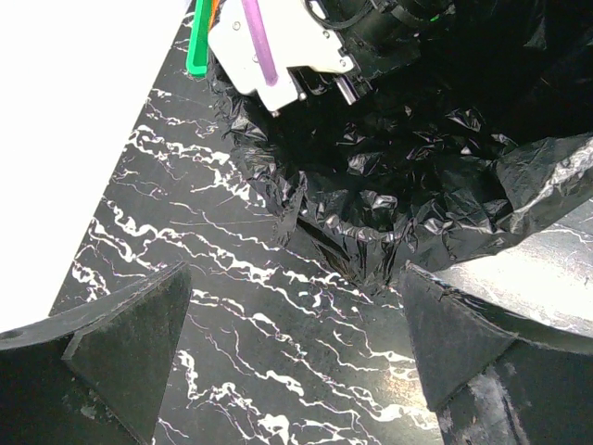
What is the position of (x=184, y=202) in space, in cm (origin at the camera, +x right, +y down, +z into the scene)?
(-16.9, -3.5, 54.0)

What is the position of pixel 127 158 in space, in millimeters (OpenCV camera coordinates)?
(-278, -109, 586)

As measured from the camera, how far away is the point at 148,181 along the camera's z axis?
1.857 feet

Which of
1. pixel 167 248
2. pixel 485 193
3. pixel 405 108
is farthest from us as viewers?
pixel 167 248

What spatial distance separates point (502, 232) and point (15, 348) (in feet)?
0.550

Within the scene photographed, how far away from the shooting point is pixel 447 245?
0.544 ft

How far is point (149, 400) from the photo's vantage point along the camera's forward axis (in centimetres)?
11.3

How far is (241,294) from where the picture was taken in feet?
1.602

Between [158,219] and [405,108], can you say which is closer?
[405,108]

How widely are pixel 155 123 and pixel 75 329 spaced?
1.848ft

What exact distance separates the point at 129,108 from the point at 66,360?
0.592 m

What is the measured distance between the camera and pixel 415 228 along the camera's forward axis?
0.545 ft

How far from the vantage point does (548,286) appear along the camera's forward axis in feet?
1.267

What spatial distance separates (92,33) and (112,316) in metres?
0.537

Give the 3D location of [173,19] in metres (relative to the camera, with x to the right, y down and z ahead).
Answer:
(-0.204, -0.340, 0.588)

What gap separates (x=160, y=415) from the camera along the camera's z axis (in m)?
0.493

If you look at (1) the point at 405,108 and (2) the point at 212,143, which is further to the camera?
(2) the point at 212,143

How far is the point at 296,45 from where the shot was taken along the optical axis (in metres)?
0.204

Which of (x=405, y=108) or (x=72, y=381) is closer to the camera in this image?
(x=72, y=381)

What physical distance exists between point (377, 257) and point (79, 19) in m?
0.514

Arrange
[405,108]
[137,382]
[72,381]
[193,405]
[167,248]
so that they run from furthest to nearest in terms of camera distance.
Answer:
1. [167,248]
2. [193,405]
3. [405,108]
4. [137,382]
5. [72,381]

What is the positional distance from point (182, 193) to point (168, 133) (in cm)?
10.7

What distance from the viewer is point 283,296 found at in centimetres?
47.1
